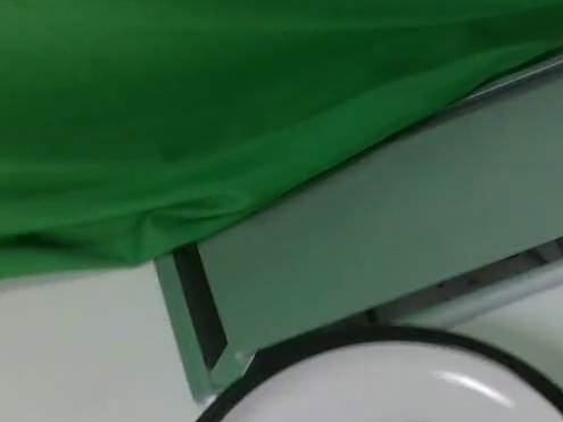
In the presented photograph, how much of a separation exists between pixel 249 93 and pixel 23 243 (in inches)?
5.11

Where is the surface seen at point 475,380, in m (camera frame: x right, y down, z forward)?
(0.077, 0.067, 0.401)

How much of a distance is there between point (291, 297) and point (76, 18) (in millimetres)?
146

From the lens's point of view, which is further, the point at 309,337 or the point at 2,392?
the point at 2,392

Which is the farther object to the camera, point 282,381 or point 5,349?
point 5,349

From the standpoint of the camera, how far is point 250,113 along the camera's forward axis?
47.4cm

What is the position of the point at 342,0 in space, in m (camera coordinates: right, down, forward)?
(0.026, -0.088, 0.437)

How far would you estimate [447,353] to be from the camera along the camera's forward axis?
404 mm

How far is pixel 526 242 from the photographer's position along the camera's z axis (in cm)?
43.9

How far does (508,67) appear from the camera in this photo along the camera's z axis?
47.7cm

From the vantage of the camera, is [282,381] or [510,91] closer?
[282,381]

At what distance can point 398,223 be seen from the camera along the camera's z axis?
459 millimetres

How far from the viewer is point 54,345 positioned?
0.473m

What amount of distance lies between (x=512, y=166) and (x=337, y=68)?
0.090m

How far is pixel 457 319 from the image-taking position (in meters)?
0.431

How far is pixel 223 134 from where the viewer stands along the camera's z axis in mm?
480

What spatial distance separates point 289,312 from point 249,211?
0.055 meters

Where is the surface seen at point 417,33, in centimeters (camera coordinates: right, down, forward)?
(6.1, -7.9, 46.5)

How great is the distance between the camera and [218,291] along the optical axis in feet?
1.518

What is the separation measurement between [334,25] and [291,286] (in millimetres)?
114

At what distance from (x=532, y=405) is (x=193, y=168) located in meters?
0.189
